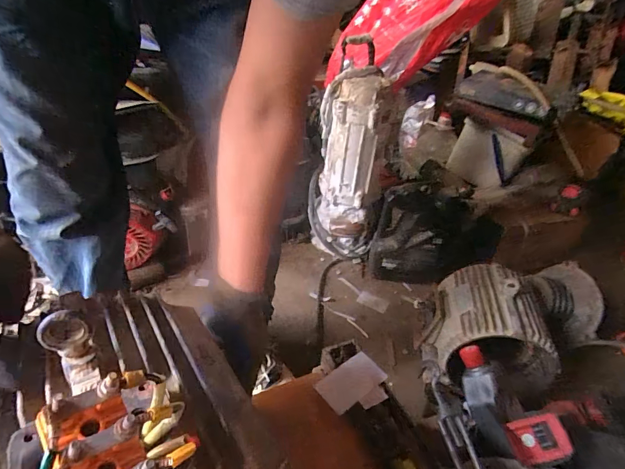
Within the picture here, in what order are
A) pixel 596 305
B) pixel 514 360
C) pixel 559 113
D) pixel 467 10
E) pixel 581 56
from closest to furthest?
pixel 514 360
pixel 596 305
pixel 559 113
pixel 467 10
pixel 581 56

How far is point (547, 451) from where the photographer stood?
0.59 meters

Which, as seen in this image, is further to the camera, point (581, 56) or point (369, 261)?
point (581, 56)

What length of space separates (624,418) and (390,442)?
0.60 m

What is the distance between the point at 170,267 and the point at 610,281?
147.9 centimetres

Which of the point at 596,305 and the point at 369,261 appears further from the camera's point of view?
the point at 369,261

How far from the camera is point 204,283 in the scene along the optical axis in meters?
1.01

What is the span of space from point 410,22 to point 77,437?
1.52 meters

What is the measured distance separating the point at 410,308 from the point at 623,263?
877 mm

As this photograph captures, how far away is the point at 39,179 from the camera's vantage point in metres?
0.45

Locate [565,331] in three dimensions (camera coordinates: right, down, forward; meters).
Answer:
(0.592, 0.227, 0.881)

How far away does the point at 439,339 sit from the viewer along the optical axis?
81.6 cm

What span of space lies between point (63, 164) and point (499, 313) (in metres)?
0.77

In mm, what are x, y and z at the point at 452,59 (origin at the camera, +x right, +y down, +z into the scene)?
(587, -733, 1576)

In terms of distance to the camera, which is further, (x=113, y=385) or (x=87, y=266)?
(x=87, y=266)

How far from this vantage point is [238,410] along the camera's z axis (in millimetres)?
309

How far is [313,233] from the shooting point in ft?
3.95

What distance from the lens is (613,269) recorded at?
1340mm

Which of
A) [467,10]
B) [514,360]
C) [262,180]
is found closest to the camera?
[262,180]

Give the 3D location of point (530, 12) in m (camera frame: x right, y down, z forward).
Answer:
(0.915, -0.932, 1.583)

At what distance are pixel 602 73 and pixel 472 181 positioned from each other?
825mm

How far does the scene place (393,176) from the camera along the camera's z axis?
155.2 centimetres

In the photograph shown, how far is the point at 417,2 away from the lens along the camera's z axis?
4.373ft
